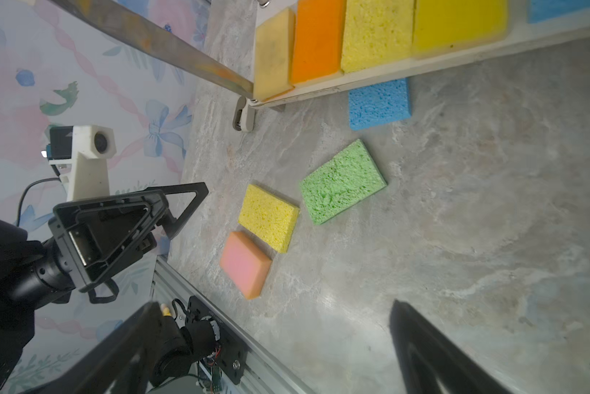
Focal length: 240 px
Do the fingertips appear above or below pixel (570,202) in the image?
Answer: The fingertips appear below pixel (570,202) in the image.
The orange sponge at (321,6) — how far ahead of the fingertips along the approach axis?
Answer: Around 31.2 centimetres forward.
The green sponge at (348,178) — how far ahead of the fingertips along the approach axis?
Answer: Around 23.9 centimetres forward.
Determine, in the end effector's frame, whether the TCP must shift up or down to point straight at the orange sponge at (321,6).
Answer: For pointing at the orange sponge at (321,6), the required vertical shift in the gripper's frame is up.
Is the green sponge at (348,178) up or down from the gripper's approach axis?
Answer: To aim directly at the green sponge at (348,178), the end effector must shift, in its own frame, down.
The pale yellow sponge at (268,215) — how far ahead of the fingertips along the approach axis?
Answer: Around 29.5 centimetres forward.
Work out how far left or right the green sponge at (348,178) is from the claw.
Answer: 10.5 centimetres to the right, more or less.
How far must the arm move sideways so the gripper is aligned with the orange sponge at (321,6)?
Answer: Looks like 6.4 centimetres to the right.
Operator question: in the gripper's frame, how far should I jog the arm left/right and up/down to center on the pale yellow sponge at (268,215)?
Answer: Move 0.8 centimetres to the left and 16.3 centimetres down.
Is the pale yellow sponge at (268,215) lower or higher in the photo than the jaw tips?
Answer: The pale yellow sponge at (268,215) is higher in the photo.
